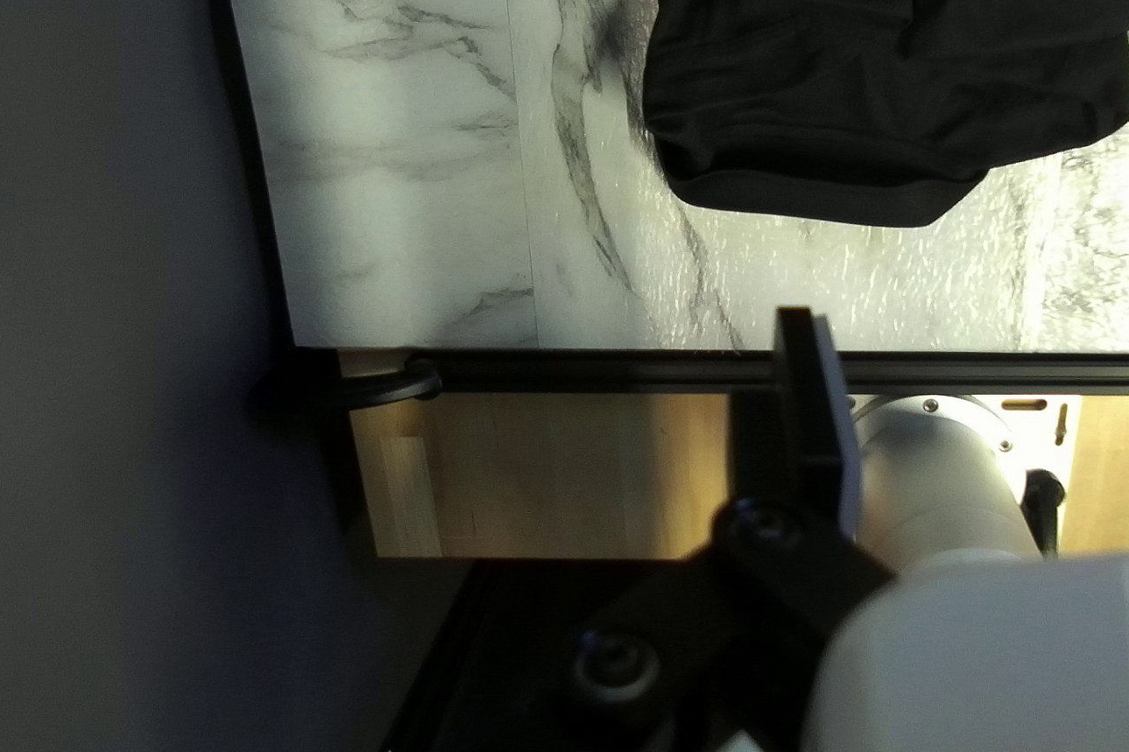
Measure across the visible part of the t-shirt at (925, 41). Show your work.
Physical span ~ 24.8 cm
Endpoints: (650, 41), (1126, 41)
Span in the image = 1126 - 650 = 476 px
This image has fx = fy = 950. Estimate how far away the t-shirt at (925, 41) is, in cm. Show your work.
Depth = focal length * physical span / span in the image = 950 * 24.8 / 476 = 49.5 cm
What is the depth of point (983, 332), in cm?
57.7
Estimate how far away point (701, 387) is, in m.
0.591
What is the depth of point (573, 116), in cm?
54.2
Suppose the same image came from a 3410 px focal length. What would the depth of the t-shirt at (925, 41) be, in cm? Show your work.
Depth = focal length * physical span / span in the image = 3410 * 24.8 / 476 = 177.7 cm
